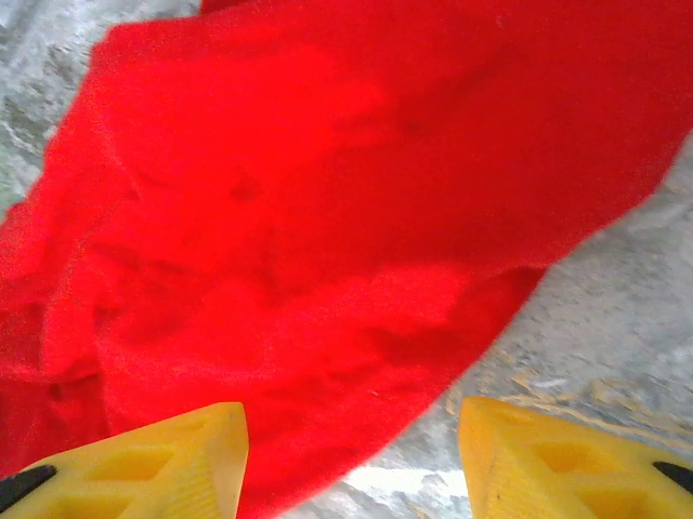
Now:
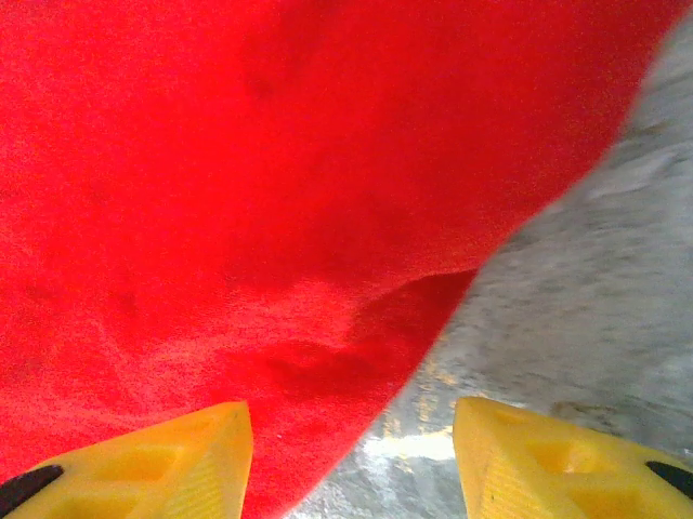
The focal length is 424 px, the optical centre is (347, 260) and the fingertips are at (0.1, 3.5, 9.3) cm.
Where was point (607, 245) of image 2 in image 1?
[639, 264]
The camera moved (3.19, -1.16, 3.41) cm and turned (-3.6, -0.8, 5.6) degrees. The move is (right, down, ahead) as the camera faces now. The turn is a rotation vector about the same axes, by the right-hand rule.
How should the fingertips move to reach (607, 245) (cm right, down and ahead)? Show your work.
Same point in image 1: (639, 264)
Lens distortion: small
Without the rotation = (639, 264) rotated by (3.6, 0.8, -5.6) degrees = (647, 208)
Disparity in x = 647 − 607 = 40 px
Pixels from centre = 647 − 347 = 300 px
Depth = (focal length × move right − pixels from centre × move ahead) ÷ disparity = (424 × 3.19 − 300 × 3.41) ÷ 40 = (1352.56 − 1023) ÷ 40 = 329.56 ÷ 40 = 8.2 cm
Right of the camera = (x − centre x) × depth ÷ focal length = (607 − 347) × 8.2 ÷ 424 = 5.0 cm
Down from the camera = (y − centre y) × depth ÷ focal length = (245 − 260) × 8.2 ÷ 424 = -0.3 cm
Offset = (right, down, depth) − fingertips = (5.0, -0.3, 8.2) − (0.1, 3.5, 9.3) = (4.9, -3.8, -1.1) cm
Between the fingers? no
